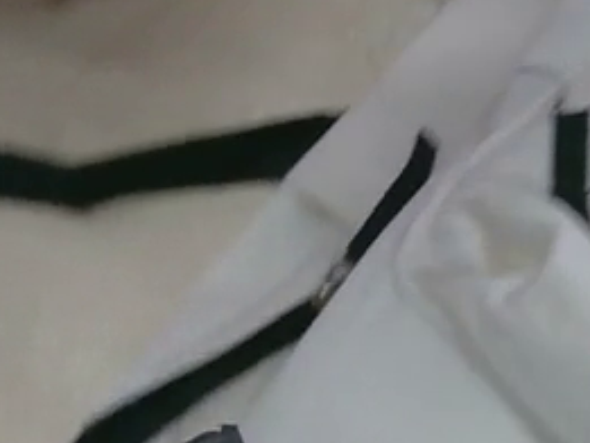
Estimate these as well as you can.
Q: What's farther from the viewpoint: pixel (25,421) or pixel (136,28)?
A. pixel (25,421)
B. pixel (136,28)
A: B. pixel (136,28)
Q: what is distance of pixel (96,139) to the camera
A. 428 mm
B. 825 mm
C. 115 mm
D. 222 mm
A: A. 428 mm
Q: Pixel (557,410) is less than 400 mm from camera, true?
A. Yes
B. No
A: A. Yes
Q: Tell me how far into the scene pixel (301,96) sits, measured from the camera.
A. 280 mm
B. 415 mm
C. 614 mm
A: B. 415 mm
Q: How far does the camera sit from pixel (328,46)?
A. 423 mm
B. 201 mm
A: A. 423 mm
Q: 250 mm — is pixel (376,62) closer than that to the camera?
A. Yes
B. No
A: B. No
